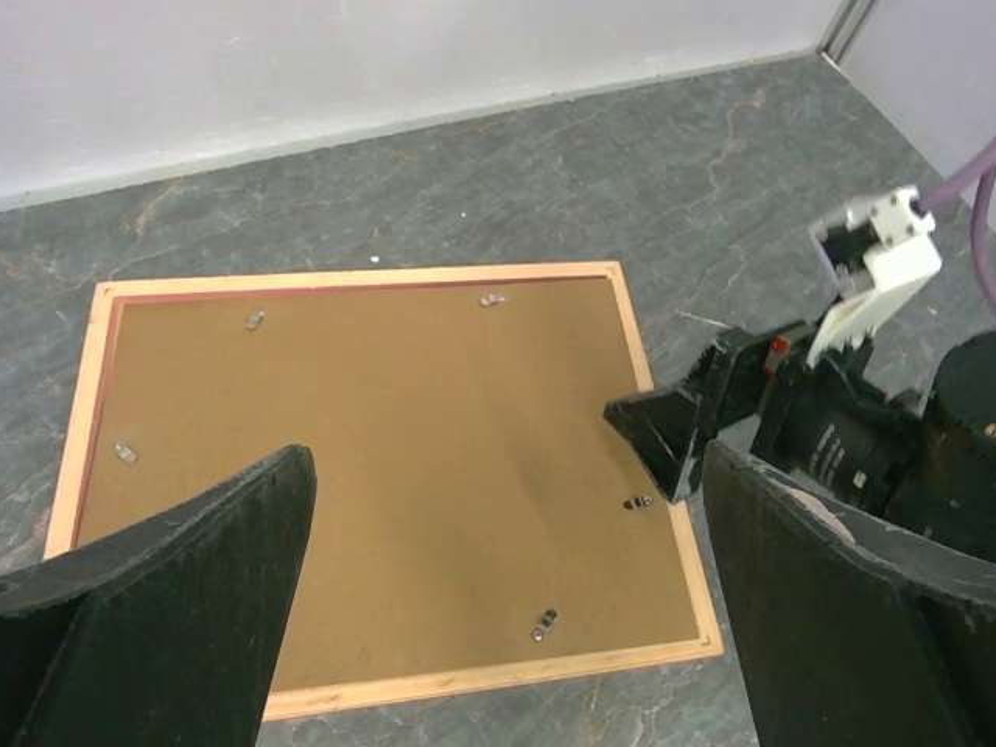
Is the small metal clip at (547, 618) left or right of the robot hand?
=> right
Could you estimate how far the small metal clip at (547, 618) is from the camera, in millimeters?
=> 456mm
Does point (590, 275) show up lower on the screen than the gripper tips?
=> no
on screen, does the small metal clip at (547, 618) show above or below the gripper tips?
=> below
